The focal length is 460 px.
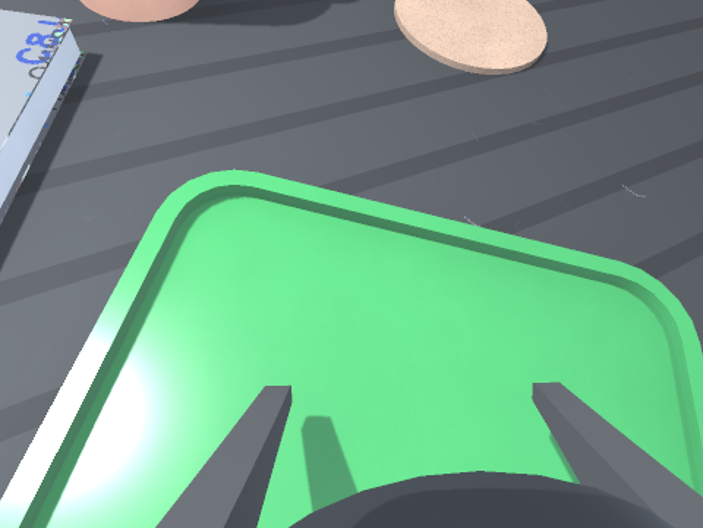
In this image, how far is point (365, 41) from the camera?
246 mm

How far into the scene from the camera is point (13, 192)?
6.91 inches

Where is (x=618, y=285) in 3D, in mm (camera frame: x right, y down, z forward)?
(110, 9, 185)

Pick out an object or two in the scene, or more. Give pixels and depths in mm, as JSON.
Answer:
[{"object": "tray", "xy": [361, 358], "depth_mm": 159}, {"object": "coaster", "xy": [469, 22], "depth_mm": 260}]

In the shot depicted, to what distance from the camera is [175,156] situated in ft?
0.636

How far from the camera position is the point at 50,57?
18.8 centimetres

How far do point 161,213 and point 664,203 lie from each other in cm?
22.7

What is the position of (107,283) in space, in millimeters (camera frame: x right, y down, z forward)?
(-85, 7, 164)

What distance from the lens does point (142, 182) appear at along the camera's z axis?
0.186 metres

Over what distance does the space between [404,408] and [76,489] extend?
0.097m

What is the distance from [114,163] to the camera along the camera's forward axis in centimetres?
18.8

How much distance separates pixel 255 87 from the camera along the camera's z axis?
219mm

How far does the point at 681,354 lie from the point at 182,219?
7.62 inches

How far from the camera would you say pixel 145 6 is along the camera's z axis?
22.4 centimetres
